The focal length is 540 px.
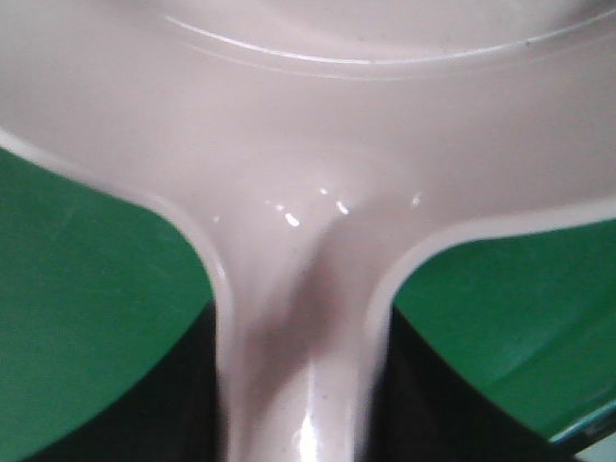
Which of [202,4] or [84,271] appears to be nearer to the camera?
[202,4]

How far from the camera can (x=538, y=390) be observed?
8.57 inches

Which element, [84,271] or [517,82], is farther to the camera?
[84,271]

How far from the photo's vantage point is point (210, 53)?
5.34 inches

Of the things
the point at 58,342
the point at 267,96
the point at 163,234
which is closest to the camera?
the point at 267,96

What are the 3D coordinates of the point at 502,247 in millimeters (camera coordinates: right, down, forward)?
(61, 5, 173)

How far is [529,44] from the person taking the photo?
0.381 ft

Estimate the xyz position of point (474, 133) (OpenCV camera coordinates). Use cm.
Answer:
(3.6, -2.1, 11.7)

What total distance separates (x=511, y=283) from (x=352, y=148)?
101 mm

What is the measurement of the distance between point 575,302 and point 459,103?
0.108m

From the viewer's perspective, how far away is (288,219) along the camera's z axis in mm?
118

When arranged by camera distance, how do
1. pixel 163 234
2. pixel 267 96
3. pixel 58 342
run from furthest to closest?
1. pixel 58 342
2. pixel 163 234
3. pixel 267 96

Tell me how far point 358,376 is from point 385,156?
0.173 ft

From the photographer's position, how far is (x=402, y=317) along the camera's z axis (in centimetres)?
10.8

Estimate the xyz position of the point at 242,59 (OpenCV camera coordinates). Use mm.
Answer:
(-17, -44, 137)

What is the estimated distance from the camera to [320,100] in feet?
0.433

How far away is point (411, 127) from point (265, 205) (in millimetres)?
38

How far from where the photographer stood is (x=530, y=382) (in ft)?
0.713

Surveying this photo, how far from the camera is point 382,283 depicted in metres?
0.120

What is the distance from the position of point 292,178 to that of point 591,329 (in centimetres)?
13.8

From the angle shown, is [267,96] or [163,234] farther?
[163,234]

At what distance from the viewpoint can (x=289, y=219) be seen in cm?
11.8
